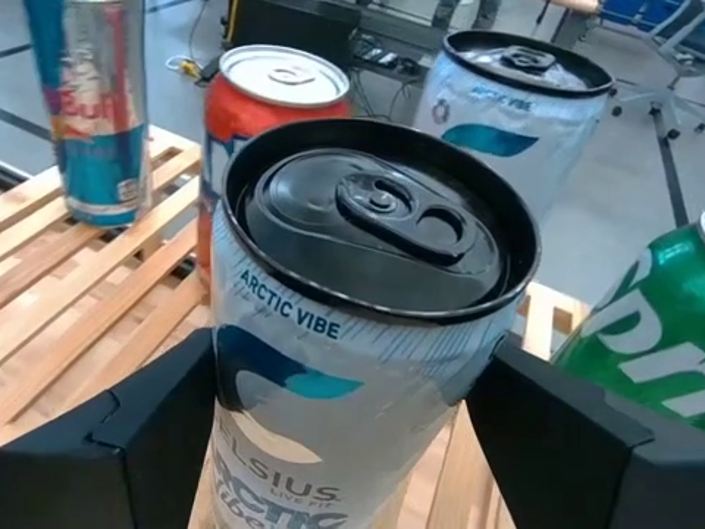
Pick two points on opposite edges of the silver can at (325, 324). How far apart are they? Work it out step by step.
Physical size ≈ 5.1 cm
Edges: (215, 324), (510, 324)
Size in pixels = 510 − 215 = 295 px
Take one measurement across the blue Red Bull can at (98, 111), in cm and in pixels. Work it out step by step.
Physical size ≈ 4.8 cm
Edges: (50, 114), (146, 110)
Size in pixels = √((146 − 50)² + (114 − 110)²) = 96 px
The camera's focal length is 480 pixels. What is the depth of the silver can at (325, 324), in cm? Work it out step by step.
Depth = focal length × physical size ÷ size in pixels = 480 × 5.1 ÷ 295 = 8.3 cm
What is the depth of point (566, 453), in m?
0.07
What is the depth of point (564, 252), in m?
1.70
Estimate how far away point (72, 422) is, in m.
0.07
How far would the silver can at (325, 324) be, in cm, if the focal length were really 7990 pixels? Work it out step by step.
Depth = focal length × physical size ÷ size in pixels = 7990 × 5.1 ÷ 295 = 138.1 cm
